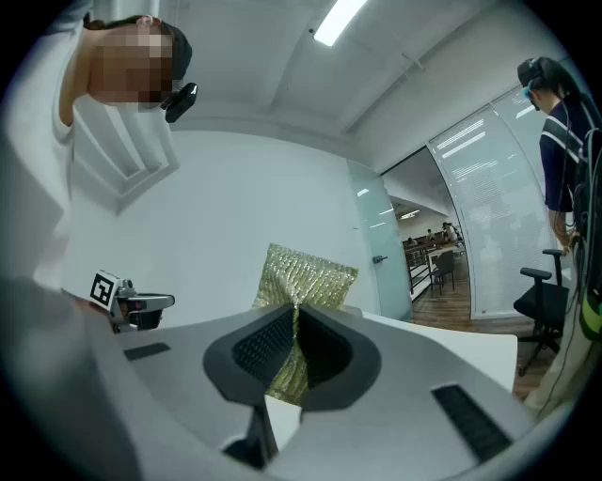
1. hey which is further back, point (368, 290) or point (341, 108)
point (341, 108)
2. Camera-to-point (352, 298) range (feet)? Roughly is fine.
approximately 5 ft
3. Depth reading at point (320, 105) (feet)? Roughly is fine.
approximately 6 ft
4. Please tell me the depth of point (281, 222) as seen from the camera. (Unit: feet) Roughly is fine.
approximately 4 ft
